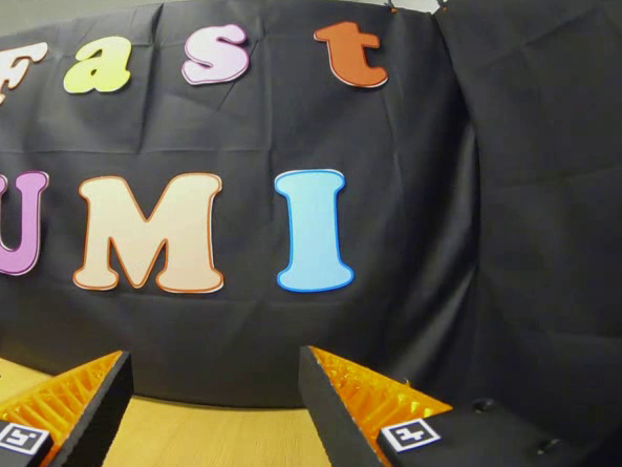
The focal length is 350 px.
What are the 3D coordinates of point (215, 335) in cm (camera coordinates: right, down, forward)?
(-20.1, 26.3, 70.0)

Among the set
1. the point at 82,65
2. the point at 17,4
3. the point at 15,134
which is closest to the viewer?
the point at 15,134

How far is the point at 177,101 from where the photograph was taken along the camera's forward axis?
771 mm

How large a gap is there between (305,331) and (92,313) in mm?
503

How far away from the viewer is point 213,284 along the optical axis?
2.335 ft

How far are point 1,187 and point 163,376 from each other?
2.391 feet

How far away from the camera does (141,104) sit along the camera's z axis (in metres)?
0.747

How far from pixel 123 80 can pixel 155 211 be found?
472 millimetres

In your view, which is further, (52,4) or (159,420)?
(52,4)

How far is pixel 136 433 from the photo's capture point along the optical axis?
20.10 inches

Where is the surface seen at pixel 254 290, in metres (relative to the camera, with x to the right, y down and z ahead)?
(-0.121, 0.143, 0.726)

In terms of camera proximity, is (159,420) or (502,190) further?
(502,190)

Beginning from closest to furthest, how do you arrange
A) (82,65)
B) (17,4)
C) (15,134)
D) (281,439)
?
1. (281,439)
2. (15,134)
3. (82,65)
4. (17,4)

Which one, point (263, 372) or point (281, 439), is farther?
point (263, 372)

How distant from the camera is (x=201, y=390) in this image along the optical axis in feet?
2.255

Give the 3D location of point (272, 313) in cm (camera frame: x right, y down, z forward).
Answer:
(-7.9, 20.2, 72.6)

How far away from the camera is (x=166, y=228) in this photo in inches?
27.91

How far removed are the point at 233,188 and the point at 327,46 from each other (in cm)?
59.6

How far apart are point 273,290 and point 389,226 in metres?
0.325

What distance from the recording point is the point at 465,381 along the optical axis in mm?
817

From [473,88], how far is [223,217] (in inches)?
34.84

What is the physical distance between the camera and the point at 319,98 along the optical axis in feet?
2.765

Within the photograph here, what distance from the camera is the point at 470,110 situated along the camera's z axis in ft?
3.009
